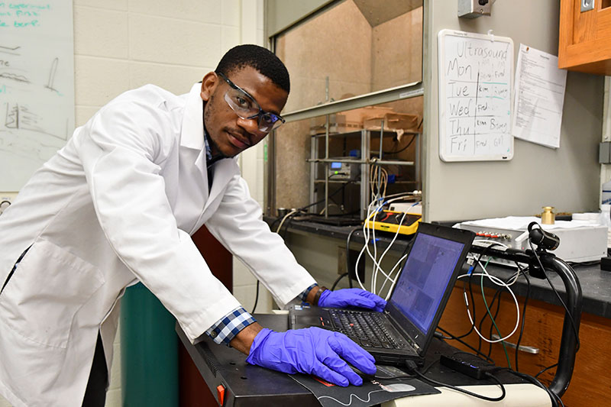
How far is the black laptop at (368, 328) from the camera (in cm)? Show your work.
Edges: (436, 224), (378, 362)
Actual size ≈ 28.8 cm
Size in pixels = sqrt((436 - 378)^2 + (362 - 224)^2) = 150 px
Focal length ≈ 470 px
Depth = focal length * actual size / size in pixels = 470 * 28.8 / 150 = 90.2 cm
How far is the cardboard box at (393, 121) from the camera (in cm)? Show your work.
Edges: (363, 120), (418, 122)
Actual size ≈ 23.0 cm
Size in pixels = sqrt((418 - 363)^2 + (122 - 120)^2) = 55 px
Depth = focal length * actual size / size in pixels = 470 * 23.0 / 55 = 196.5 cm
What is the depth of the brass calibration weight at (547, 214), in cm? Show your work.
Edges: (548, 206), (548, 224)
Actual size ≈ 4.6 cm
Size in pixels = 224 - 206 = 18 px
Depth = focal length * actual size / size in pixels = 470 * 4.6 / 18 = 120.1 cm
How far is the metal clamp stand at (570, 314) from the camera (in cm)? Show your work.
Edges: (475, 244), (562, 396)
Actual size ≈ 28.1 cm
Size in pixels = sqrt((562 - 475)^2 + (396 - 244)^2) = 175 px
Depth = focal length * actual size / size in pixels = 470 * 28.1 / 175 = 75.5 cm
